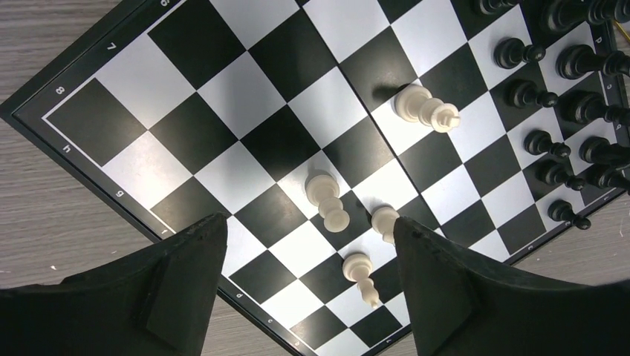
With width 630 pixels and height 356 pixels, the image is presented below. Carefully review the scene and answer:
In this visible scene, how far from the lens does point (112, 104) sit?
0.498 ft

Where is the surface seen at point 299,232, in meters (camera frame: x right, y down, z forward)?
(-0.010, 0.032, 0.197)

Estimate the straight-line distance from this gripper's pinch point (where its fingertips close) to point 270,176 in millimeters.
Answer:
42

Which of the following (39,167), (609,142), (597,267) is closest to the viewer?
(39,167)

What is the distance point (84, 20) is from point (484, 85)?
0.683ft

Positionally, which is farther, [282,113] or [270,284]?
[270,284]

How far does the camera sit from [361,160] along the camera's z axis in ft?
0.606

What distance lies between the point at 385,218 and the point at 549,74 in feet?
0.413

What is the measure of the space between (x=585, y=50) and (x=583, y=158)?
71mm

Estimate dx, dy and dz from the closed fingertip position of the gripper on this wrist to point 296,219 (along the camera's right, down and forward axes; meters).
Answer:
(-0.009, 0.006, 0.043)

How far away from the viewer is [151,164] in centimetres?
16.6

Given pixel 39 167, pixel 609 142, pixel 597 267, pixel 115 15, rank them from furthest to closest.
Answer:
pixel 597 267
pixel 609 142
pixel 39 167
pixel 115 15

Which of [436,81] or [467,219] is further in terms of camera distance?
[467,219]

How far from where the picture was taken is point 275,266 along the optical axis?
204mm

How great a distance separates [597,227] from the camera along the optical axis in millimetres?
266

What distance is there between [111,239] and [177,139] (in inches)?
3.38

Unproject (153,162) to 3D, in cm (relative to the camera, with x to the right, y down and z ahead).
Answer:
(-8.3, -0.9, 16.5)

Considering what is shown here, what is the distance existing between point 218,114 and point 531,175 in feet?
0.657

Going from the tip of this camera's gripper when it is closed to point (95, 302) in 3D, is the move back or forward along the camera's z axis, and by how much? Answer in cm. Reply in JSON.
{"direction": "back", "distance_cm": 9.1}

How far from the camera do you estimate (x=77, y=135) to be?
0.154m

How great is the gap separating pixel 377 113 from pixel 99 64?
13.7 centimetres

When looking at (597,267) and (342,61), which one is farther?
(597,267)

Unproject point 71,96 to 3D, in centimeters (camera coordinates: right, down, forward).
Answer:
(-11.3, -3.9, 14.7)

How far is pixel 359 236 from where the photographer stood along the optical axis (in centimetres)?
20.6

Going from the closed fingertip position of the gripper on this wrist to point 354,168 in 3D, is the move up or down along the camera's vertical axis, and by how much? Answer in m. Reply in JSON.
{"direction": "up", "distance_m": 0.024}

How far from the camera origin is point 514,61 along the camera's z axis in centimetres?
16.9

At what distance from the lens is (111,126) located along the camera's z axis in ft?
0.509
